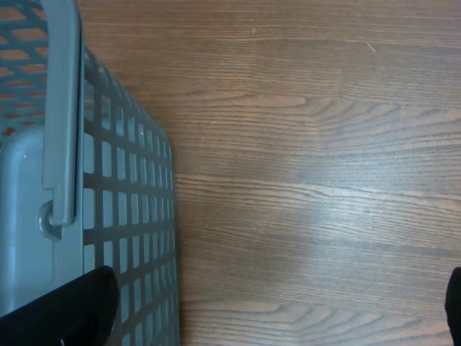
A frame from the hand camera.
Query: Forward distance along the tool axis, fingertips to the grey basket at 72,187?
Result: Something like 74 mm.
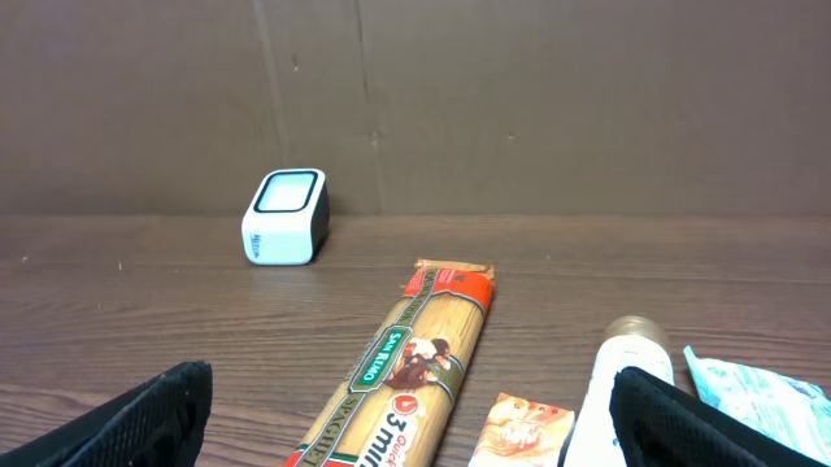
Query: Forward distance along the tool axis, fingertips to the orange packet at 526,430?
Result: Something like 113 mm.
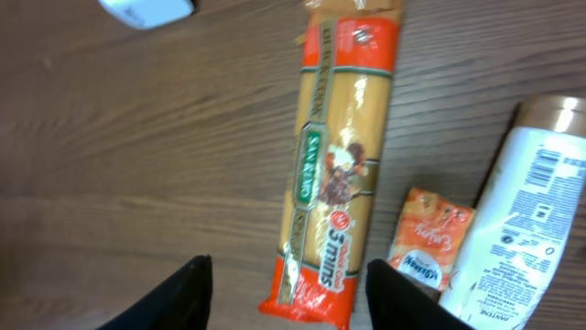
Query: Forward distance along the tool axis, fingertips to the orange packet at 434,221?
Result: Something like 132 mm.
